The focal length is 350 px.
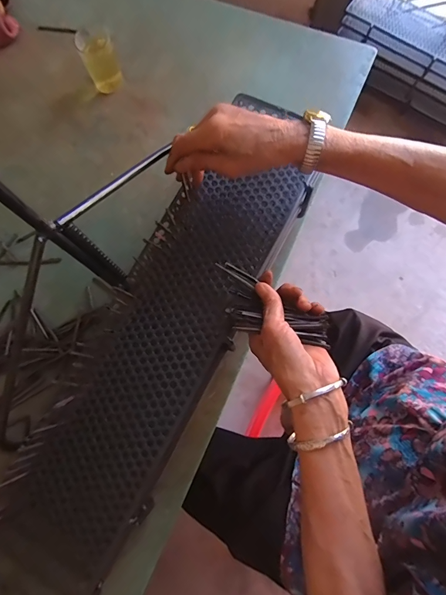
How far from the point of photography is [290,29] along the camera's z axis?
0.60 m

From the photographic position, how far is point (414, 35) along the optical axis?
1112mm

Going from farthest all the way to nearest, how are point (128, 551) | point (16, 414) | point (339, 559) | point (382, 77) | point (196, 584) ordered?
point (382, 77), point (196, 584), point (16, 414), point (128, 551), point (339, 559)

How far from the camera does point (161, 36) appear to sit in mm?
620

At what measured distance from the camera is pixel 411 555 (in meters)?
0.28

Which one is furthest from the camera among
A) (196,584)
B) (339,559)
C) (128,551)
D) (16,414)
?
(196,584)

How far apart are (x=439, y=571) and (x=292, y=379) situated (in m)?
0.17

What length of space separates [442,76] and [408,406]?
3.822ft

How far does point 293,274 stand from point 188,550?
2.798 feet

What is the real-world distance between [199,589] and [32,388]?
778mm

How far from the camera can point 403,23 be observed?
1.11m

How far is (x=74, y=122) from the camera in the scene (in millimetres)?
584

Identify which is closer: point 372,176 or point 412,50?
point 372,176

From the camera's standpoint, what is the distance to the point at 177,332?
1.327 feet

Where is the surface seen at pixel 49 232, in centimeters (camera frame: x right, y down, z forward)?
(-13.2, -4.9, 26.3)

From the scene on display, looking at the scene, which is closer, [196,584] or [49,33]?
[49,33]

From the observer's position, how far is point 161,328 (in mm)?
408

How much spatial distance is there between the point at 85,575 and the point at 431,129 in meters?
1.59

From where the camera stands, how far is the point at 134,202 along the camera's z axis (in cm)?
53.2

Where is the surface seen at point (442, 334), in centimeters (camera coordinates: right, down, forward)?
(68.1, 11.4, 107.0)

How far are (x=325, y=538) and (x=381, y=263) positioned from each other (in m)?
1.02

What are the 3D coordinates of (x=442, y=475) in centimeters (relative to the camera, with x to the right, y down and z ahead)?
(18.7, 15.1, 29.4)

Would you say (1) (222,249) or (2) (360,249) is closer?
(1) (222,249)
